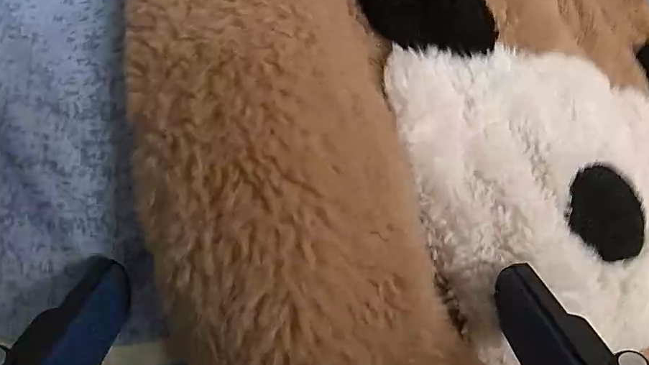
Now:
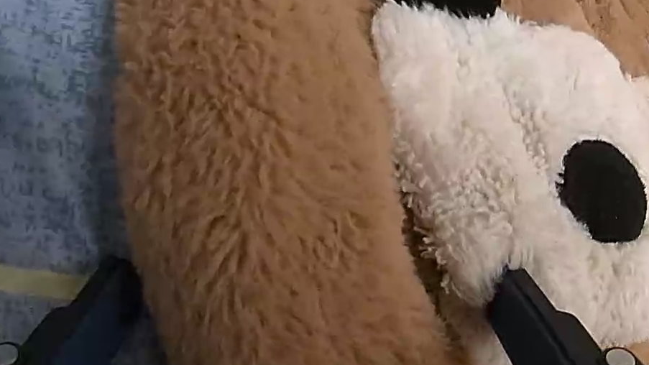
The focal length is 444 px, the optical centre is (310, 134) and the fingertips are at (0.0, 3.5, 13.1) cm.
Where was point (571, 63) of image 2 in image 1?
[566, 92]
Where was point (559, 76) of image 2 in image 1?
[557, 107]
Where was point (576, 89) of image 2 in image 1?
[574, 117]
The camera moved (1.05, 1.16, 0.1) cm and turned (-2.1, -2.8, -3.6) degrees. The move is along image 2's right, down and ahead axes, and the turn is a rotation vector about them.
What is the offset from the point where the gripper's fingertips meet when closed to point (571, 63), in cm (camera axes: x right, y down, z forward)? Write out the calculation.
In image 1: (566, 92)
Lens distortion: noticeable, but triangulation still works here
Corrected for the turn = (566, 92) rotated by (2.1, 2.8, 3.6) degrees = (600, 91)
Parallax in x = 600 - 571 = 29 px
Pixels from centre = 600 - 310 = 290 px
Depth = (focal length * move right - pixels from centre * move ahead) / parallax = (444 * 1.05 - 290 * 0.1) / 29 = (466.2 - 29) / 29 = 437.2 / 29 = 15.1 cm
Right of the camera ≈ 10.2 cm
Down from the camera ≈ -2.8 cm
From the fingertips = (right, down, depth) - fingertips = (10.2, -2.8, 15.1) - (0.0, 3.5, 13.1) = (10.2, -6.3, 2.0) cm
Between the fingers? no
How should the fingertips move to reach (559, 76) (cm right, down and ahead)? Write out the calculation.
In image 1: (557, 107)
Lens distortion: noticeable, but triangulation still works here
Corrected for the turn = (557, 107) rotated by (2.1, 2.8, 3.6) degrees = (589, 106)
Parallax in x = 589 - 559 = 30 px
Pixels from centre = 589 - 310 = 279 px
Depth = (focal length * move right - pixels from centre * move ahead) / parallax = (444 * 1.05 - 279 * 0.1) / 30 = (466.2 - 27.9) / 30 = 438.3 / 30 = 14.6 cm
Right of the camera ≈ 9.3 cm
Down from the camera ≈ -2.1 cm
From the fingertips = (right, down, depth) - fingertips = (9.3, -2.1, 14.6) - (0.0, 3.5, 13.1) = (9.3, -5.6, 1.5) cm
Between the fingers? no
